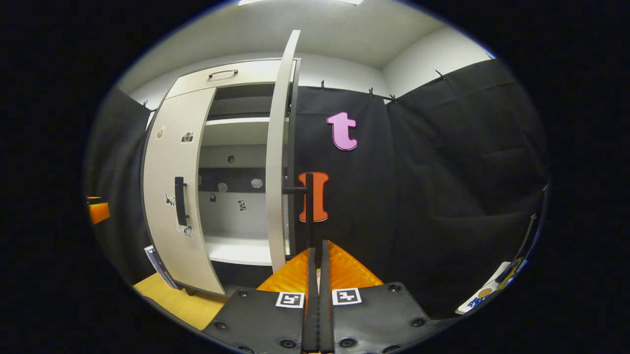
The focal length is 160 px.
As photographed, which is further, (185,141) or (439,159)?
(439,159)

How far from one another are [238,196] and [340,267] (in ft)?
1.918

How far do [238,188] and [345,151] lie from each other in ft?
1.841

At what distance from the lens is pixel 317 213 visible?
0.775 m

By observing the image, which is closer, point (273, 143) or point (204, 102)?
point (273, 143)

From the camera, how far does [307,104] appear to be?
0.796 m

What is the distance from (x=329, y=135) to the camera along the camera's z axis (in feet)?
2.629

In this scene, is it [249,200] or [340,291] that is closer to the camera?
[340,291]

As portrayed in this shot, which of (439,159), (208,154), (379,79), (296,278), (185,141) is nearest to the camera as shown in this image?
(296,278)

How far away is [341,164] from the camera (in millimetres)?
801

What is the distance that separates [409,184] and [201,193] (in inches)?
42.41

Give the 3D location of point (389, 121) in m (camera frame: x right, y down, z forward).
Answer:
(0.465, -0.432, 0.866)

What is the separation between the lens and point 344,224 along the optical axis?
793mm

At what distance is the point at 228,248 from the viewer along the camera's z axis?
0.453 m

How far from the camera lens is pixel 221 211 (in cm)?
54.9

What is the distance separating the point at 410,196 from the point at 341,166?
0.479 meters

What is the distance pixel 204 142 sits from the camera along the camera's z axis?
18.30 inches

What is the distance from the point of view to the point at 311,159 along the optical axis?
0.785 metres

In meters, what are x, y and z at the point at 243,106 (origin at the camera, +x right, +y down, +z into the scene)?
(-0.295, -0.340, 0.526)

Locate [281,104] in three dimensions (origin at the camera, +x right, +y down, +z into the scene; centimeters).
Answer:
(-3.9, -9.6, 15.4)

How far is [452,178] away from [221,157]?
1.179 meters

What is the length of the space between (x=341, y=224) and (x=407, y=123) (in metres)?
0.875

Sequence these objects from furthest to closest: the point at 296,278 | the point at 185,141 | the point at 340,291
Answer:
1. the point at 185,141
2. the point at 296,278
3. the point at 340,291
